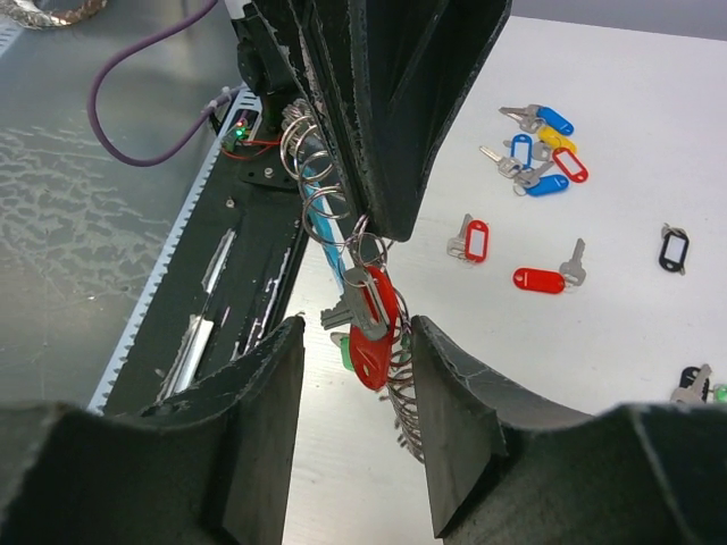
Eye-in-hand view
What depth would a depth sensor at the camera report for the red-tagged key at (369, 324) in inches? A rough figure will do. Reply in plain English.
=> In camera coordinates, the red-tagged key at (369, 324) has a depth of 6 inches.
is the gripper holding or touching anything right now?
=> a key with a red tag, by its ring
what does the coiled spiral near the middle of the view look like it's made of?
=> It looks like metal wire.
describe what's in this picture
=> Black gripper fingers in the foreground with a red-tagged key hanging by a wire coil between them, and more keys with coloured tags scattered on a white surface behind.
